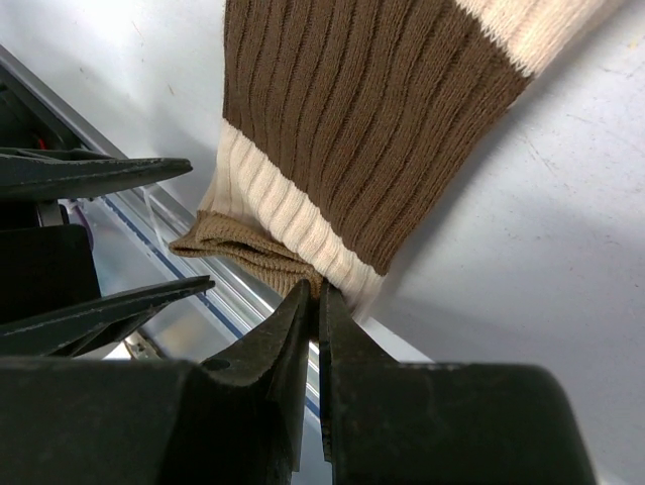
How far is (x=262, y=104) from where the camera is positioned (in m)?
0.115

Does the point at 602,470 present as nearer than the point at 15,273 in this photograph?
Yes

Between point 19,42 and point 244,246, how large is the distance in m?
0.279

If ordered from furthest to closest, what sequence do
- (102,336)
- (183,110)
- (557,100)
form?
(102,336) > (183,110) > (557,100)

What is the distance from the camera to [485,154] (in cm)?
8.2

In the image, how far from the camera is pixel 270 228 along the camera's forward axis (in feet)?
0.460

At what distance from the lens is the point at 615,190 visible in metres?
0.068

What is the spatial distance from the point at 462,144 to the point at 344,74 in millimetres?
32

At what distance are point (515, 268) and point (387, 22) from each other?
61 mm

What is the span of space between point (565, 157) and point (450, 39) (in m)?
0.030

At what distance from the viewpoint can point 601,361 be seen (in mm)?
88

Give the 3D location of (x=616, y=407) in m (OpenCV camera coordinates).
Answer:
(0.070, 0.039, 0.092)

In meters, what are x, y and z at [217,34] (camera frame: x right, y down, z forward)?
(-0.033, -0.065, 0.124)

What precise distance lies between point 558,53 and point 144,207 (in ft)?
0.887

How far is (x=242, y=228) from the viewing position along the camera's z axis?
148 millimetres

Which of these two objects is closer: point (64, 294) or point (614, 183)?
point (614, 183)

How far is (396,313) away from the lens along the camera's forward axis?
0.446 ft

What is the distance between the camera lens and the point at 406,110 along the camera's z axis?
84 millimetres

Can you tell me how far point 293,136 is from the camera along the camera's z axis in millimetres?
112

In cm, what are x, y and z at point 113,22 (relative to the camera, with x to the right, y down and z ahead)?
(-9.0, -9.4, 16.9)

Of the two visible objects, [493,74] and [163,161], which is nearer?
[493,74]

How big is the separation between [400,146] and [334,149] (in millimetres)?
20

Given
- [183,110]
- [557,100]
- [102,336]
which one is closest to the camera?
[557,100]
